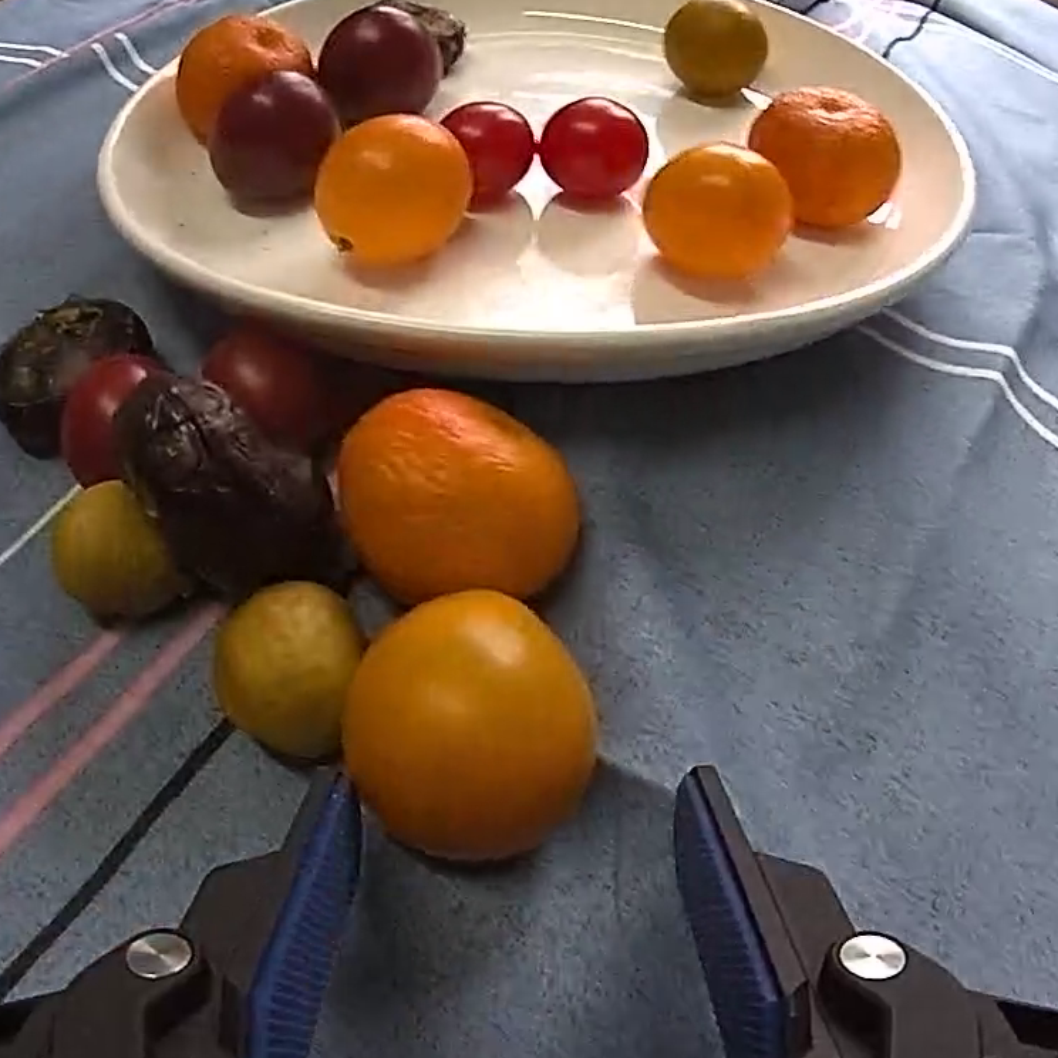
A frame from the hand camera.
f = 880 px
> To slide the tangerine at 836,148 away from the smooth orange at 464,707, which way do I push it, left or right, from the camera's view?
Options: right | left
right
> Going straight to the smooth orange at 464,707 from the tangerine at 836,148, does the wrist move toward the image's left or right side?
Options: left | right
left
